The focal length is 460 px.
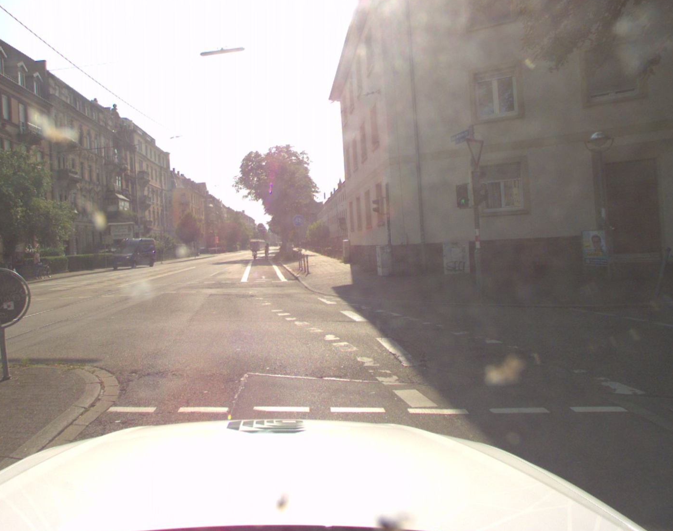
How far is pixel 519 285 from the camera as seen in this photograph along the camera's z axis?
1309 centimetres

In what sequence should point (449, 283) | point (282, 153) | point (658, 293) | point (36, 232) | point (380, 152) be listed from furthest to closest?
point (282, 153) > point (36, 232) > point (380, 152) > point (449, 283) > point (658, 293)

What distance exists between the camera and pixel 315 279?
738 inches

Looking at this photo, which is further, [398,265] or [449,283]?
[398,265]

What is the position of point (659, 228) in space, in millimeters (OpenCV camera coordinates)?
(9192, -1125, 15375)

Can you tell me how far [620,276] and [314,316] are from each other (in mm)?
8536

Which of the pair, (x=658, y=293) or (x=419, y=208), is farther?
(x=419, y=208)

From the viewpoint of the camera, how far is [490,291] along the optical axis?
12.6m

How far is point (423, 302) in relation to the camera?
38.1ft

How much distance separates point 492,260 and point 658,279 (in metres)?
4.62

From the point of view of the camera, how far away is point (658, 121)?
14483mm

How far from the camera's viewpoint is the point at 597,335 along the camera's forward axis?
7.14m

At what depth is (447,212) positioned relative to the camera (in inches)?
631

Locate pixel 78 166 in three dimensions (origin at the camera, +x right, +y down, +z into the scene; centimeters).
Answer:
(-2821, -1063, 4618)

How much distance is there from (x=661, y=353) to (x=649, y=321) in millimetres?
2162

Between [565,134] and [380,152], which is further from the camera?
[380,152]

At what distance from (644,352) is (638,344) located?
427 mm

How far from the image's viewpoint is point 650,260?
15.4 meters

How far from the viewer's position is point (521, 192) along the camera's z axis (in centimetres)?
1592

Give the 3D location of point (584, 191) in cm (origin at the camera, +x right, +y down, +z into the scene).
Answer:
(718, -223, 1525)

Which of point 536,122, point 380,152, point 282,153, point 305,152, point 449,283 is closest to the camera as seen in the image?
point 449,283

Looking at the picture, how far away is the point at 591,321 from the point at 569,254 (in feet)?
26.1

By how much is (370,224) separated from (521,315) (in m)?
12.2
